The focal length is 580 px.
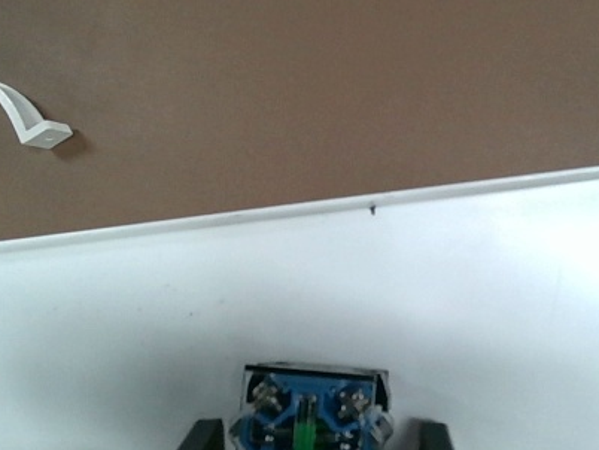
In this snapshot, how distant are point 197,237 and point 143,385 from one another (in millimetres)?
50

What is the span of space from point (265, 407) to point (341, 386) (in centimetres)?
2.1

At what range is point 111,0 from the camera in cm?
44.9

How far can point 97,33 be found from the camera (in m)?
0.449

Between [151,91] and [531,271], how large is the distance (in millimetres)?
343

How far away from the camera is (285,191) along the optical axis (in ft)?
1.303

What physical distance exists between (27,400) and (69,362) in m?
0.021

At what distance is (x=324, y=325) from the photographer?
0.171 metres

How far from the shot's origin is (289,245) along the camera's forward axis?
0.575 ft

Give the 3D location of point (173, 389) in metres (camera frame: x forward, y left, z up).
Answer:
(0.182, 0.039, -0.051)

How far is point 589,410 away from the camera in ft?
0.489

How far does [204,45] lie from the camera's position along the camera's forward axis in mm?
425

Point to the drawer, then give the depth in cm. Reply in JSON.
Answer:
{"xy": [553, 268], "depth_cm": 15.4}

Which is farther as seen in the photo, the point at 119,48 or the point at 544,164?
the point at 119,48

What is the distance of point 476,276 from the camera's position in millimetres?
160

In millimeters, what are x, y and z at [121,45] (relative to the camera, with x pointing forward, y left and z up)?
(443, 130, 132)

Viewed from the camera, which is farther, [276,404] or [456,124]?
[456,124]

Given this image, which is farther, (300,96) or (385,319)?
(300,96)
